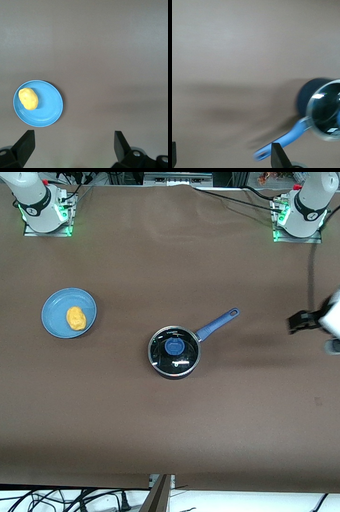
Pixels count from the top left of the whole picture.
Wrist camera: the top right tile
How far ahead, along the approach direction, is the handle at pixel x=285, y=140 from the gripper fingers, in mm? 254 mm
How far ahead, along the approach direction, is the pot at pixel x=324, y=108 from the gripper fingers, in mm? 252 mm
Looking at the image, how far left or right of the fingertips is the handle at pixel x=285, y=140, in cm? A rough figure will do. Right by 15 cm
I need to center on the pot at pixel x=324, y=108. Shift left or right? Right
